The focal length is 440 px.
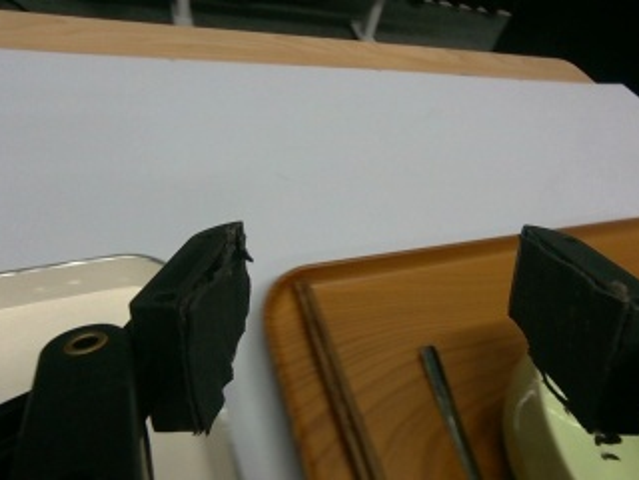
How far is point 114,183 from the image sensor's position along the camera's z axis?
0.880 feet

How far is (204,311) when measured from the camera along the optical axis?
75mm

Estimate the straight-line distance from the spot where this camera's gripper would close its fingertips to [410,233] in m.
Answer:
0.193

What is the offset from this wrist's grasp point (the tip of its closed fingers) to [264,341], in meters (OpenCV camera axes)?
(-0.043, 0.044, 0.112)

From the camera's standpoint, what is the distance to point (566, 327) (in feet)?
0.263

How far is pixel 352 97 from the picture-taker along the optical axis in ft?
1.290

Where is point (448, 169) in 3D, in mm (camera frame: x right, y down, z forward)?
(108, -59, 359)

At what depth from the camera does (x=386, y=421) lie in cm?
20.9

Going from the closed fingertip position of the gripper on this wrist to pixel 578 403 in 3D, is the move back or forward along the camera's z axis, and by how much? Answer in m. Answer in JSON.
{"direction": "back", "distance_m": 0.036}

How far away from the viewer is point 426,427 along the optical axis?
0.692 feet

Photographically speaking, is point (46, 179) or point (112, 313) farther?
point (46, 179)

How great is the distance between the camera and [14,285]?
0.201 m

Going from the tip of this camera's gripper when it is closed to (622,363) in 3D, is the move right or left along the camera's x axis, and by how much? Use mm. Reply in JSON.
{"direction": "right", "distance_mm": 34}

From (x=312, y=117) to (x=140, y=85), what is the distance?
0.434 feet

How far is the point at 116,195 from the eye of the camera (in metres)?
0.263

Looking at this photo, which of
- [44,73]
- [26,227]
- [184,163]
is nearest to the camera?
[26,227]

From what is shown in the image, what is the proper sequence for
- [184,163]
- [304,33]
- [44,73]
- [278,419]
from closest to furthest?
[278,419], [184,163], [44,73], [304,33]

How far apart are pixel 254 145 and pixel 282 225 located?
0.252ft

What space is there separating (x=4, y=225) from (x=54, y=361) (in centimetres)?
21.3

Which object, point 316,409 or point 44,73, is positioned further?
point 44,73

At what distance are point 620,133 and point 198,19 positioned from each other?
5.038 feet

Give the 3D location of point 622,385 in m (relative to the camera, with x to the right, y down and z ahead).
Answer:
(0.051, 0.024, 0.069)

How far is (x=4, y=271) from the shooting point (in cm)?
19.8

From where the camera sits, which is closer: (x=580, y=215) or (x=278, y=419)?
(x=278, y=419)

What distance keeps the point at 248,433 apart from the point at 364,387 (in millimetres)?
60

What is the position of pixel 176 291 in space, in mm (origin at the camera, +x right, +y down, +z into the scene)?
(-23, 8, 73)

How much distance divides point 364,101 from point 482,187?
13.1cm
